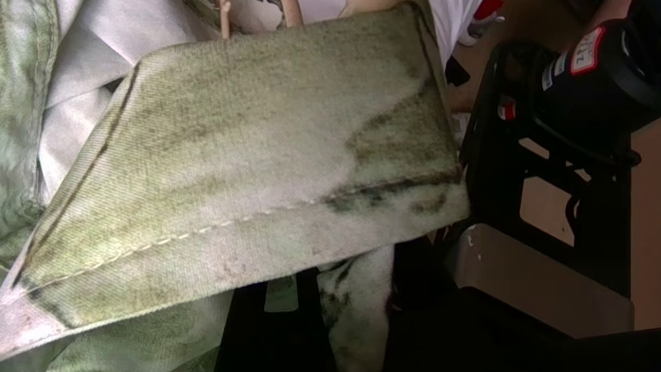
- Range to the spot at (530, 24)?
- Somewhere near 60.6 in.
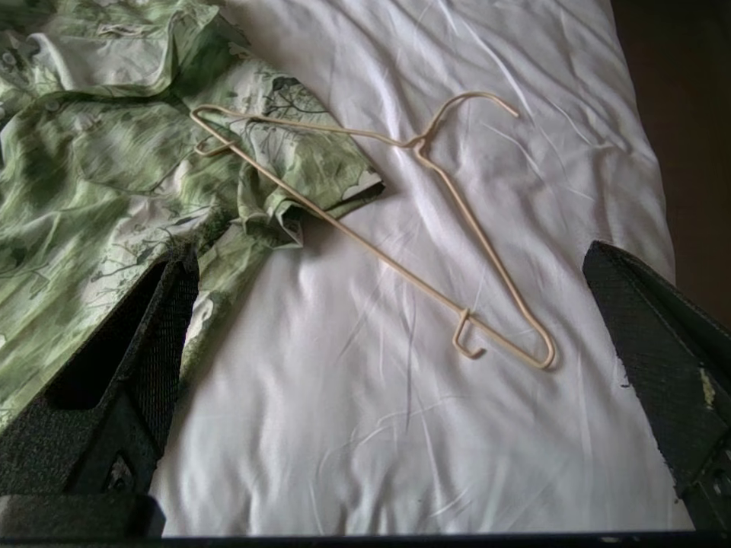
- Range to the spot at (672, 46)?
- Somewhere near 56.7 in.
